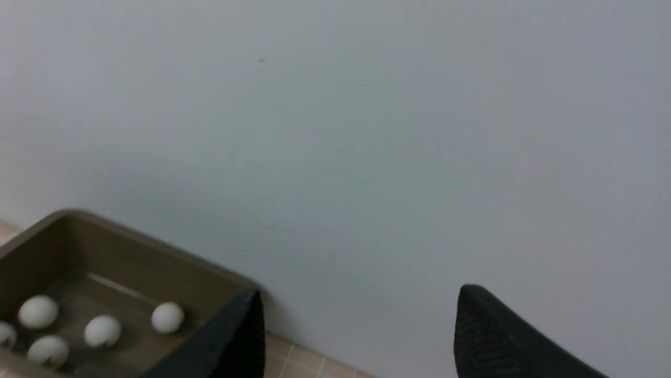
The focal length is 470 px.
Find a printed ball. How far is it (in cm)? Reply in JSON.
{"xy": [103, 327], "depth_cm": 58.4}
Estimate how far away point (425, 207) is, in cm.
51.2
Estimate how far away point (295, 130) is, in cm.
49.4
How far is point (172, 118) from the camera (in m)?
0.52
